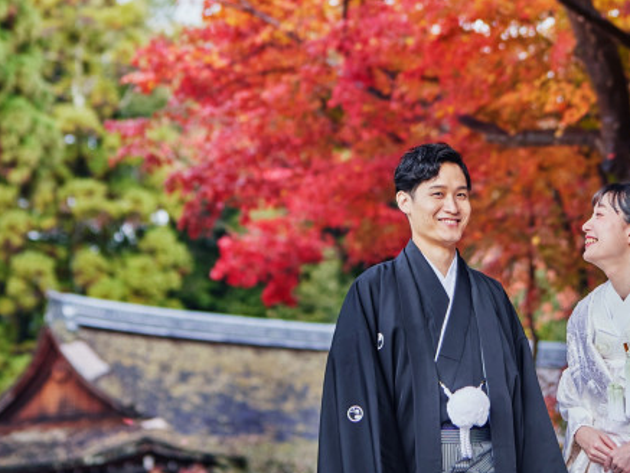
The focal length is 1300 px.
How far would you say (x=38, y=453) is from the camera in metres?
19.3

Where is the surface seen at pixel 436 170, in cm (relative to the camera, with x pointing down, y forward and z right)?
(-19, 377, 35)

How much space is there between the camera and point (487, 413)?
11.9 feet

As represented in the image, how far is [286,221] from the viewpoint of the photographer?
13.3 metres

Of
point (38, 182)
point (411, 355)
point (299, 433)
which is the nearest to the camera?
point (411, 355)

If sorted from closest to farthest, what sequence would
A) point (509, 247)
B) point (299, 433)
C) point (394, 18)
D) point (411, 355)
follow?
1. point (411, 355)
2. point (394, 18)
3. point (509, 247)
4. point (299, 433)

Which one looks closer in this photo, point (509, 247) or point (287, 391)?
point (509, 247)

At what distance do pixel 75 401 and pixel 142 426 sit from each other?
1.59m

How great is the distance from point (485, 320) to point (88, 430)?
1670 centimetres

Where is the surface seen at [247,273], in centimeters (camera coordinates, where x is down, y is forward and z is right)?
(38, 1357, -70)

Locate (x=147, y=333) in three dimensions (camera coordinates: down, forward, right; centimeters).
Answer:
(166, 2244, -285)

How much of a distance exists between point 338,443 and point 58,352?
17.5 meters

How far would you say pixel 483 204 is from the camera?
11.5 m

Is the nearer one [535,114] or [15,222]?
[535,114]

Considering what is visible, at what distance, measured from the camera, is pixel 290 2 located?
10642 millimetres

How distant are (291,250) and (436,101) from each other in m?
3.30

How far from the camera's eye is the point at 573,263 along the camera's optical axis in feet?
37.0

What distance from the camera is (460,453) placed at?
3.60m

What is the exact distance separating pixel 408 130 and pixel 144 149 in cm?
302

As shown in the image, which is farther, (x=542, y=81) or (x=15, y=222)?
(x=15, y=222)

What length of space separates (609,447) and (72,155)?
25.0 metres

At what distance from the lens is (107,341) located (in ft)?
71.7

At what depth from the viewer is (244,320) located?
76.0 feet
